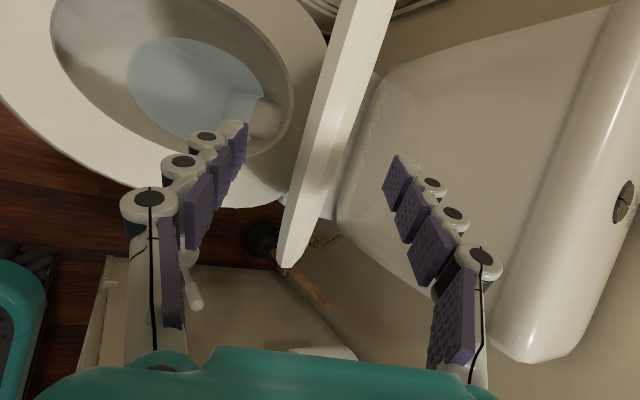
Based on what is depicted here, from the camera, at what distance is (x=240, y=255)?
0.989 m

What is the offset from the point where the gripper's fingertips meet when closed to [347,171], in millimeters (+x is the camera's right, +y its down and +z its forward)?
(57, -44, 461)

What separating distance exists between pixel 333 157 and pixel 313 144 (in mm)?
12

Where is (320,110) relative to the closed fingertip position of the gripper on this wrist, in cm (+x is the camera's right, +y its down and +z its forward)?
(0.1, -1.6, -4.5)

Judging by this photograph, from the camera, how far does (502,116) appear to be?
0.357 m

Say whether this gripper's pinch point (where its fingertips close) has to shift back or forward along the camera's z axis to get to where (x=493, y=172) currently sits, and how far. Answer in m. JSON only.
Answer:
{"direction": "forward", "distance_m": 0.202}

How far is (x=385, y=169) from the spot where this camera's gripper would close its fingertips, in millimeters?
372

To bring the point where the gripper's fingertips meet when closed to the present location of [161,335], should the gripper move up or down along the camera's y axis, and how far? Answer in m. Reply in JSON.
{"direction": "down", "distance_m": 0.043}

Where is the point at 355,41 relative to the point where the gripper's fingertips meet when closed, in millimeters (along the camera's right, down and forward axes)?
(12, -36, -54)

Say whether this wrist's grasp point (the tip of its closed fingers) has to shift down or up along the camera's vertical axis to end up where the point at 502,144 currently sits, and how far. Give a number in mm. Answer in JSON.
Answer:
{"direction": "up", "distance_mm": 51}

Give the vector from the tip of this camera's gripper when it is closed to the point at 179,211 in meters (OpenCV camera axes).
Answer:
(-0.047, 0.019, -0.049)

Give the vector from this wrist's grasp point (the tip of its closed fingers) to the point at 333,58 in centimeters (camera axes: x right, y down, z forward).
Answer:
(0.5, -3.2, -5.1)

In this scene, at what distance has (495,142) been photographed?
357 millimetres

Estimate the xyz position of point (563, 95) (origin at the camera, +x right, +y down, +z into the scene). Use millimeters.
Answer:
(256, -110, 310)

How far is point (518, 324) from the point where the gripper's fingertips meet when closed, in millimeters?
284

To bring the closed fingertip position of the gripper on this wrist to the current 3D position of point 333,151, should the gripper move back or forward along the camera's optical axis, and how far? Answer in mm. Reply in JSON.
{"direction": "back", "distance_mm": 34}

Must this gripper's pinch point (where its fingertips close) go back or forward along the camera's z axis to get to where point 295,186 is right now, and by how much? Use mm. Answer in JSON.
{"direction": "back", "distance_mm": 24}

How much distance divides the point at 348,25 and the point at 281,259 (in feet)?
0.450

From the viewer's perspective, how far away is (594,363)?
1.260 ft
